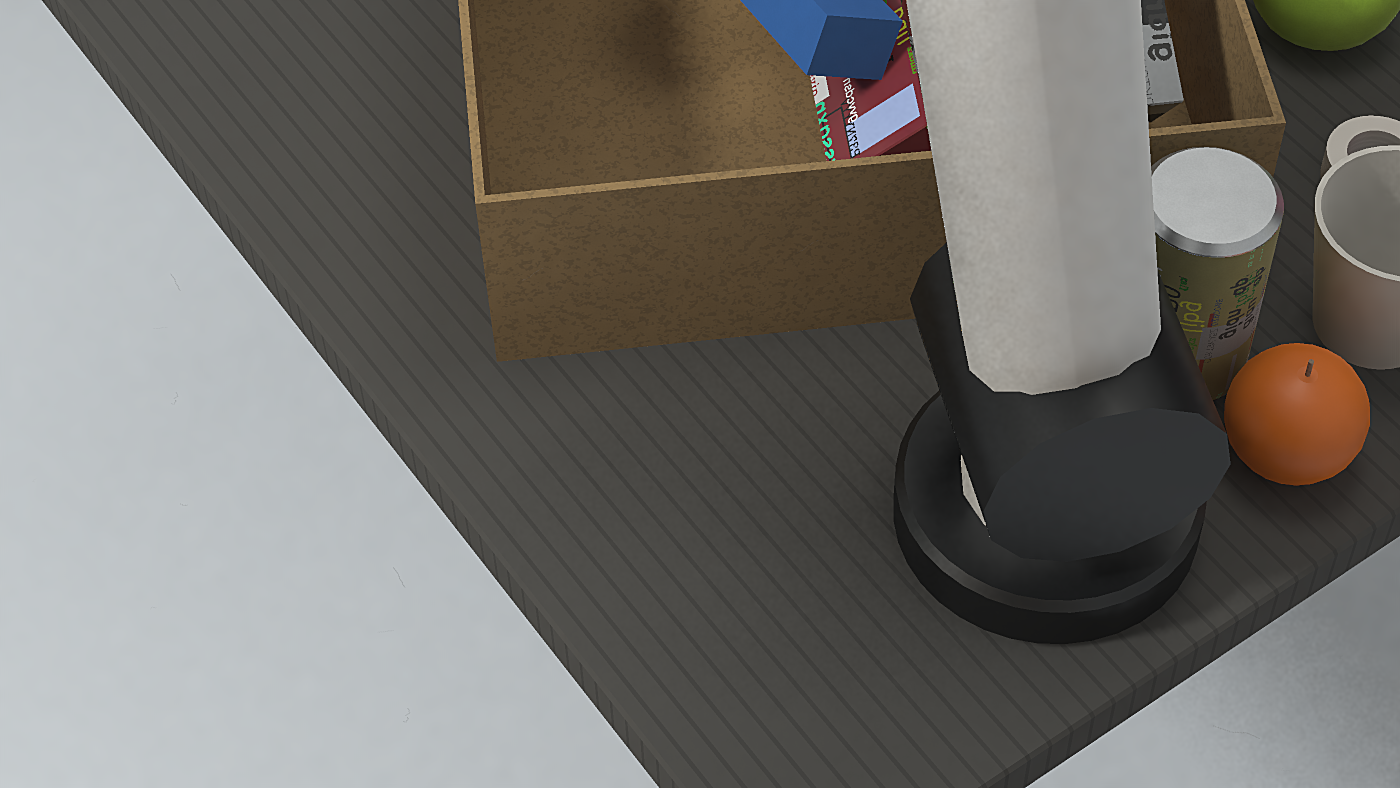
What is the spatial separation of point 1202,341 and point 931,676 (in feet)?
0.674

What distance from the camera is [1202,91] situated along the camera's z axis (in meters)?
1.353

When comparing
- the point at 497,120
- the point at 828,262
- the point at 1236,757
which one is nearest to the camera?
the point at 828,262

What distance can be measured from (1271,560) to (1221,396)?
0.304 feet

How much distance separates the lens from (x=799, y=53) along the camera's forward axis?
1.260 metres

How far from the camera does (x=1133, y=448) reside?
1.097 meters

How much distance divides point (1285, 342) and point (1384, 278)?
0.092m

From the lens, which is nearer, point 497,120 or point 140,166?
point 497,120

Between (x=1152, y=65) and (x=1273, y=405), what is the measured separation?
7.18 inches

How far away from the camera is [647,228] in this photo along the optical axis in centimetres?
123.2

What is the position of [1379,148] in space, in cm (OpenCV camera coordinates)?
(32.8, -11.8, 126.2)

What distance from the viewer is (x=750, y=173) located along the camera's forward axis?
1.212m

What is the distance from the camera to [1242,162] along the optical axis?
1.207 m

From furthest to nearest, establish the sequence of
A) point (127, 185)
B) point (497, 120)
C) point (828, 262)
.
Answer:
point (127, 185), point (497, 120), point (828, 262)

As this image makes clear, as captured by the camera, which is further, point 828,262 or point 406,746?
point 406,746

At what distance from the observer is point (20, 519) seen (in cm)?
216.9

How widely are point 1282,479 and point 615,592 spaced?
316mm

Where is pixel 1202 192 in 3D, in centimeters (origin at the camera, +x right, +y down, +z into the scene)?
(23.0, -9.2, 119.7)

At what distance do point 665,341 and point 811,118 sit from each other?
0.167 metres

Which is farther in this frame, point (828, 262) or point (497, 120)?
point (497, 120)

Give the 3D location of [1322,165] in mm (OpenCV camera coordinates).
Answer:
(323, -119, 1358)

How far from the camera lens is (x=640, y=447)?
1268 millimetres

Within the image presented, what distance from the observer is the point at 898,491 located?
121.1 cm
